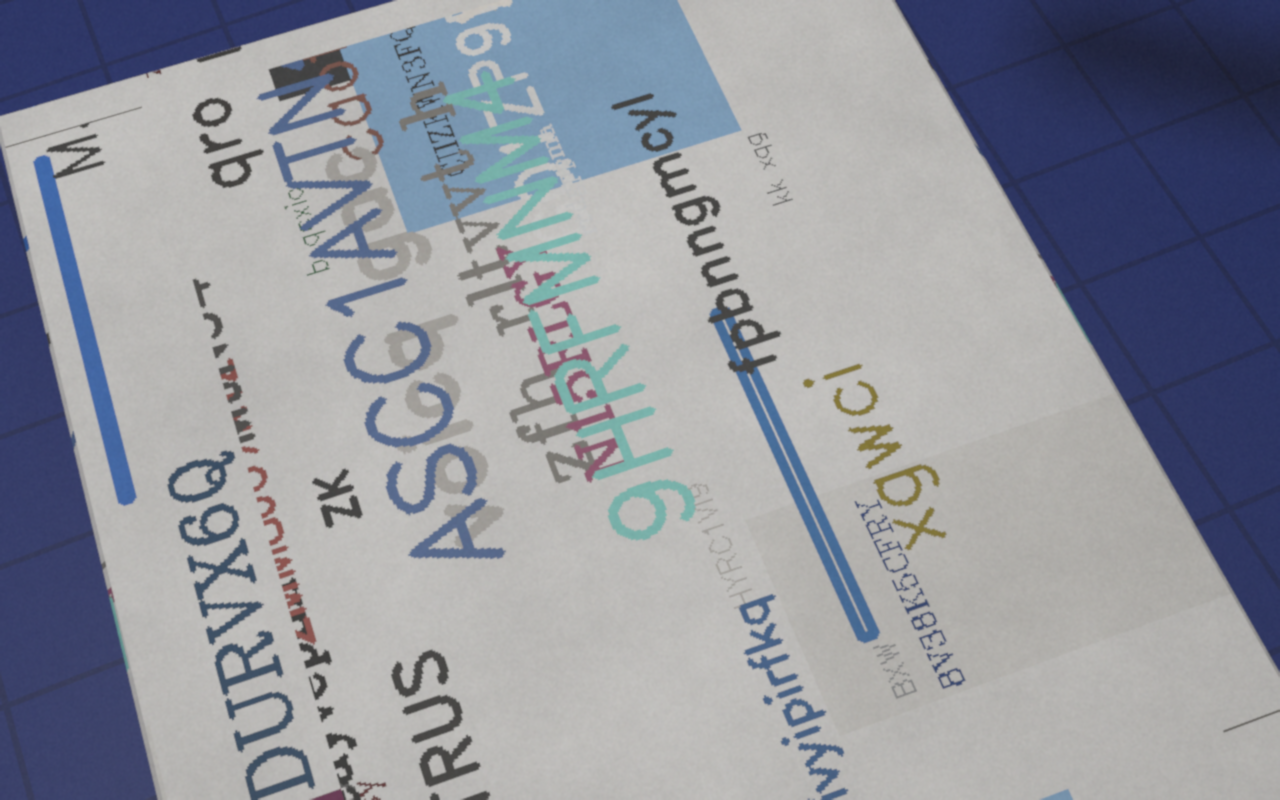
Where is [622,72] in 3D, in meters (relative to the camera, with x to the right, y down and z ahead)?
(-0.003, -0.059, 0.338)

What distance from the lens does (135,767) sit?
1.048 feet

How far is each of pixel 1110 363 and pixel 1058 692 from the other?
9.5 centimetres

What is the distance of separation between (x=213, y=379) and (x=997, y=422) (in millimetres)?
128

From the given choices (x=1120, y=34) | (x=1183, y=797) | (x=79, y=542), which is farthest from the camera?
(x=1120, y=34)

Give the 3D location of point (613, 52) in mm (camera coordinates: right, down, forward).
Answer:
(-5, -63, 340)

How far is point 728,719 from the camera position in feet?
0.906

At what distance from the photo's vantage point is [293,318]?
314 millimetres

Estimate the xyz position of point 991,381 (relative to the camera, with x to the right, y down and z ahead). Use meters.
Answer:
(0.057, -0.003, 0.303)

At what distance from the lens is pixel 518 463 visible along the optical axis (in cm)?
29.9

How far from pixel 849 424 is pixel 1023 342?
0.107ft

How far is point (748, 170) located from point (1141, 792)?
12.4 centimetres

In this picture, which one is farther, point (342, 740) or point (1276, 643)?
point (1276, 643)

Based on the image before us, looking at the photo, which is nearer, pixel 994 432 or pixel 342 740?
pixel 342 740

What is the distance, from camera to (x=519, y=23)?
34.4 centimetres

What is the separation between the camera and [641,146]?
32.9cm

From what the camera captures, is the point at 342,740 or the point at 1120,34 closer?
the point at 342,740

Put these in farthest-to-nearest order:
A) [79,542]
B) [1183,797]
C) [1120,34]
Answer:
[1120,34], [79,542], [1183,797]

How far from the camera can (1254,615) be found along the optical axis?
0.327 meters

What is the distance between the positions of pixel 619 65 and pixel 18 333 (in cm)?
12.9

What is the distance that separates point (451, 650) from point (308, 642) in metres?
0.022

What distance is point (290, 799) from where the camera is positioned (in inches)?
10.72

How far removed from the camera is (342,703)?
0.279m
